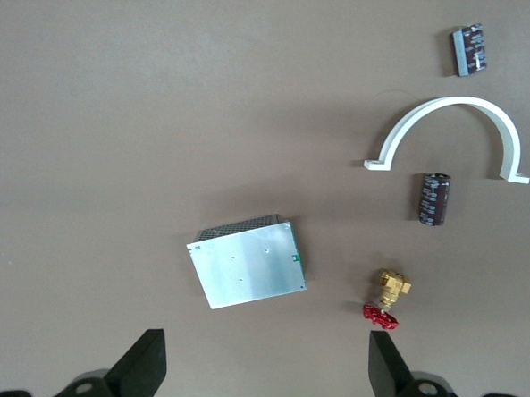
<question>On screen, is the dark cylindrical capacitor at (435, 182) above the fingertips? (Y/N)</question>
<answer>Y.</answer>
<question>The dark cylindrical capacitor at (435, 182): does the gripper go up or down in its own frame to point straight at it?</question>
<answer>It's up in the gripper's frame.</answer>
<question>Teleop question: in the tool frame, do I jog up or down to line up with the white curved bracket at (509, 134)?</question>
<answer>Shift up.</answer>
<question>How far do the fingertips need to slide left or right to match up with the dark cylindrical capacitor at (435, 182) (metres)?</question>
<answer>Best guess: 0.187 metres to the right.</answer>
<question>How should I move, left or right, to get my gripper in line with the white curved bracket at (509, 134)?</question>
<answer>Looks like right.</answer>
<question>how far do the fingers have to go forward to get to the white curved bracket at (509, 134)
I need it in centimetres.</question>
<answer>That'd be 24.7 centimetres.</answer>
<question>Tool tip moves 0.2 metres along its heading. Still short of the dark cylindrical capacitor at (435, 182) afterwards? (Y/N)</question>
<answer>Y</answer>
